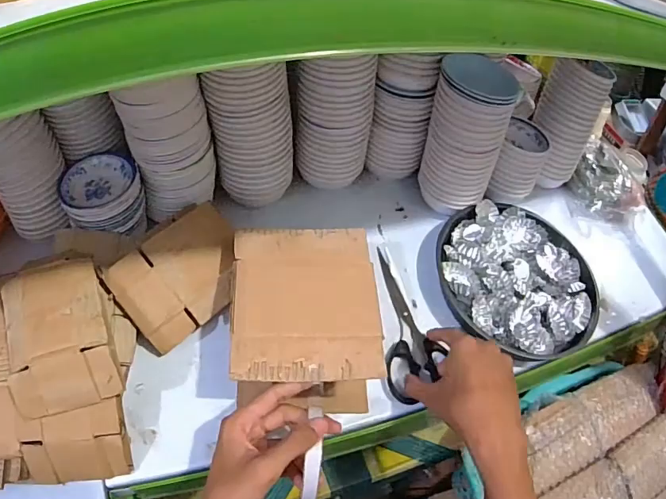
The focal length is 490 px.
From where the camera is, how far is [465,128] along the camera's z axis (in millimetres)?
527

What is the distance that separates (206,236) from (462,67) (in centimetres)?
32.5

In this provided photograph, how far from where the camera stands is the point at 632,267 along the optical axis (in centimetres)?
63.5

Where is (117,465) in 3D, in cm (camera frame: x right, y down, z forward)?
(-18.8, 19.1, 36.9)

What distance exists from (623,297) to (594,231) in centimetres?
13.3

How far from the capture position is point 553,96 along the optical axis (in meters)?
0.609

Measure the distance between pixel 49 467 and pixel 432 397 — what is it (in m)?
0.348

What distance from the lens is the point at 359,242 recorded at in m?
0.473

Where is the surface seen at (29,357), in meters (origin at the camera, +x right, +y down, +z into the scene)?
(-0.252, 0.087, 0.341)

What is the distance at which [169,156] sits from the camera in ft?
1.592

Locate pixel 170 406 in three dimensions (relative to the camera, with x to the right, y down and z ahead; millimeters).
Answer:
(-152, 148, 425)

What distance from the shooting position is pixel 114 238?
47.4cm

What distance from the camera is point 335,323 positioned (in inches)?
16.18

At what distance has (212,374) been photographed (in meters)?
0.454

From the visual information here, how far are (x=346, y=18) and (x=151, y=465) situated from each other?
0.389 meters

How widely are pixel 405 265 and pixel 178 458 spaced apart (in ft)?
1.082

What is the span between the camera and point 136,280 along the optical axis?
43.4cm
